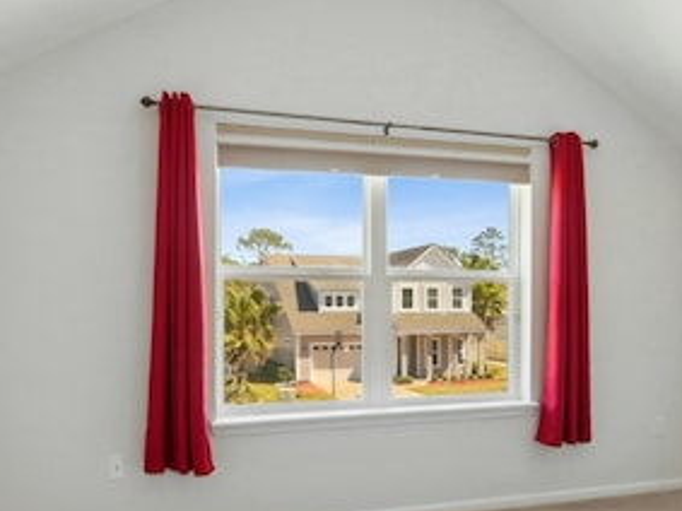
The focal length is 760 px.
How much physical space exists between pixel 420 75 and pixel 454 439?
2.00m

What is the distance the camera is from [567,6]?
160 inches

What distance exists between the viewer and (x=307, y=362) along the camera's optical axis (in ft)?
13.5

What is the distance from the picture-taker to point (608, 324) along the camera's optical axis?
4394mm

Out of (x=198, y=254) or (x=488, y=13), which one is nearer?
(x=198, y=254)

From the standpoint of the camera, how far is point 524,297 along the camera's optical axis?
440 centimetres

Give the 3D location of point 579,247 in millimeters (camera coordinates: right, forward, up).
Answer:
(1361, 4204, 44)

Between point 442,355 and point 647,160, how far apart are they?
1.75 meters

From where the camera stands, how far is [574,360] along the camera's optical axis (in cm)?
414

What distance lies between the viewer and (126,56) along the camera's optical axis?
3.81m

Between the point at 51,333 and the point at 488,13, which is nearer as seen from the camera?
the point at 51,333

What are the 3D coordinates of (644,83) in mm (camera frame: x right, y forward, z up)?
(1749, 4282, 981)

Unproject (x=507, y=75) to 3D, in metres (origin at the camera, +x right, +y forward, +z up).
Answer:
(0.96, 4.34, 1.01)

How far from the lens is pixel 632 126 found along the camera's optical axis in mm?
4541

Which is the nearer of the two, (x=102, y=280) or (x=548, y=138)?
(x=102, y=280)

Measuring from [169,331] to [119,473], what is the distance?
28.6 inches

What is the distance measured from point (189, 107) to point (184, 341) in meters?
1.09

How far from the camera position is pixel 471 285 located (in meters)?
4.38

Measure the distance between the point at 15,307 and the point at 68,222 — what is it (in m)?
0.45

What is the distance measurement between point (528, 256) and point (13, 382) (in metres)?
2.75

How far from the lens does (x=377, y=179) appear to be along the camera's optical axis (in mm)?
4206
